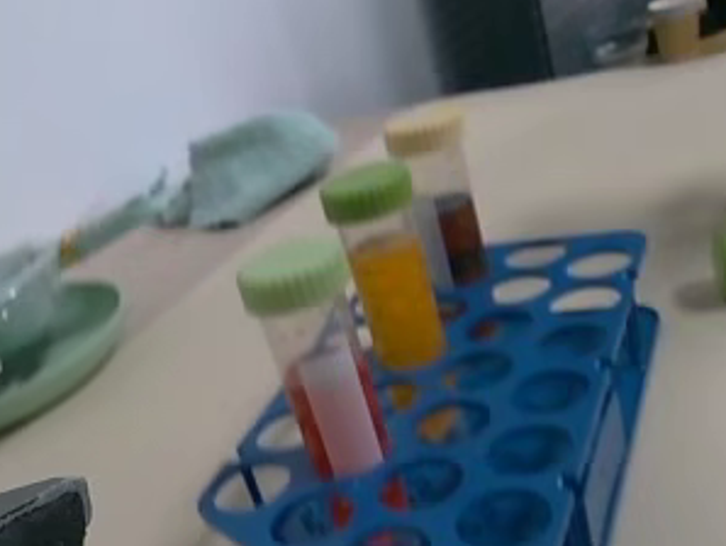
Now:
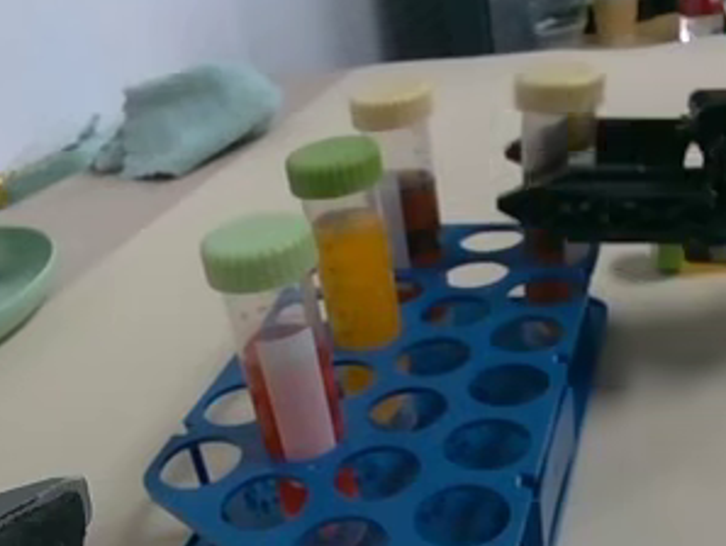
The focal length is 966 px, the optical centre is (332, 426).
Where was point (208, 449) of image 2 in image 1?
[260, 473]
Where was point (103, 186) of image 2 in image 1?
[171, 238]
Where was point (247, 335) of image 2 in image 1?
[289, 358]
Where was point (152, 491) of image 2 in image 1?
[206, 516]
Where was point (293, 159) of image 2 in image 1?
[327, 188]
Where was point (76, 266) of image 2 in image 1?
[145, 315]
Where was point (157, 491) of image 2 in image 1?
[211, 515]
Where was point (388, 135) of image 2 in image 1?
[420, 159]
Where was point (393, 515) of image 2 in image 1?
[435, 522]
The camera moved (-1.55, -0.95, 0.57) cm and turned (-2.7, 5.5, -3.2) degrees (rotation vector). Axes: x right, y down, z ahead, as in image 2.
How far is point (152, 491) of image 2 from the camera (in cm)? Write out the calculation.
Match in image 1: (206, 516)
Lens distortion: small
Corrected for the turn = (206, 516) rotated by (2.7, -5.5, 3.2) degrees = (107, 462)
Shift in x = 107 - 152 = -45 px
Pixels from centre = 107 - 332 = -225 px
Depth = (focal length * move right - pixels from centre * move ahead) / shift = (966 * (-1.55) - (-225) * 0.57) / (-45) = (-1497.3 - (-128.25)) / (-45) = -1369.05 / (-45) = 30.4 cm
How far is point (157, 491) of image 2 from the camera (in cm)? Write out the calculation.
Match in image 1: (211, 515)
Lens distortion: small
Corrected for the turn = (211, 515) rotated by (2.7, -5.5, 3.2) degrees = (112, 461)
Shift in x = 112 - 157 = -45 px
Pixels from centre = 112 - 332 = -220 px
Depth = (focal length * move right - pixels from centre * move ahead) / shift = (966 * (-1.55) - (-220) * 0.57) / (-45) = (-1497.3 - (-125.4)) / (-45) = -1371.9 / (-45) = 30.5 cm
